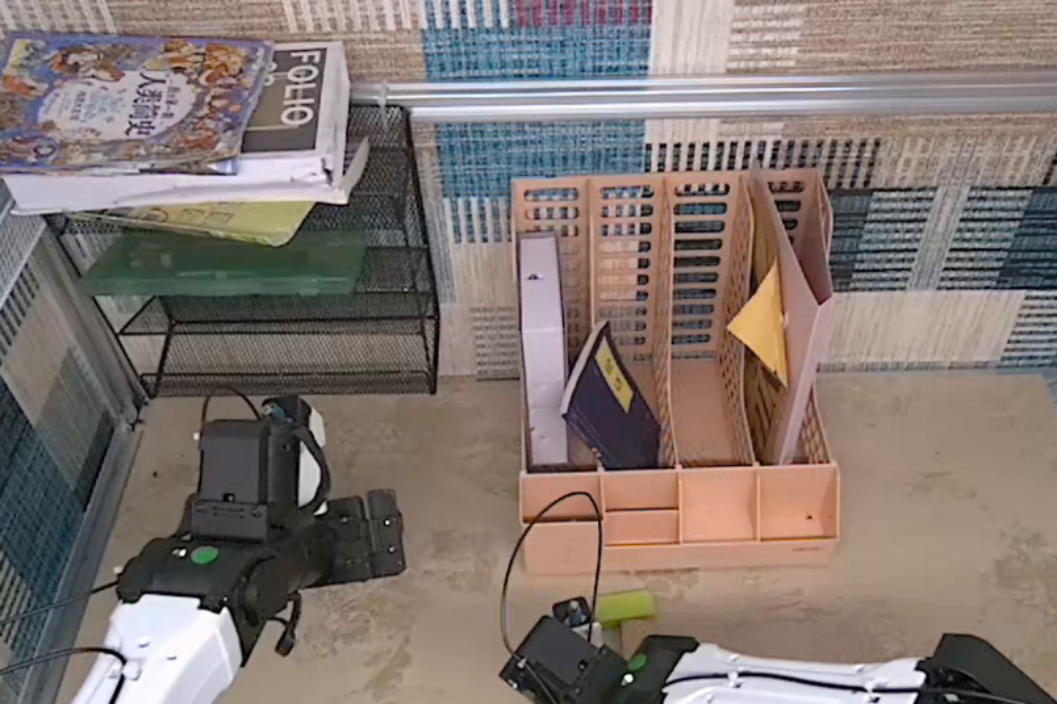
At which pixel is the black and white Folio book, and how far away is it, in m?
(301, 149), 0.814 m
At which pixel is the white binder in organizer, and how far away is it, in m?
(540, 252), 1.065 m
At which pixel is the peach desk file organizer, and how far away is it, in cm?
(650, 356), 123.8 cm
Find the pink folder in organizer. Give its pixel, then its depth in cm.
(797, 209), 108.9 cm
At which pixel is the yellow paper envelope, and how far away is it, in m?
(757, 323), 0.925 m
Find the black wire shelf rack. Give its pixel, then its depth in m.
(380, 340), 1.219 m
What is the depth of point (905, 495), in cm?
113.5
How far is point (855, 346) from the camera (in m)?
1.25
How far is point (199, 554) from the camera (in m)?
0.59
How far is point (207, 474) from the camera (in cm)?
63.4
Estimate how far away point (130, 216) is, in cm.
84.5
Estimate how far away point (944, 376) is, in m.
1.26
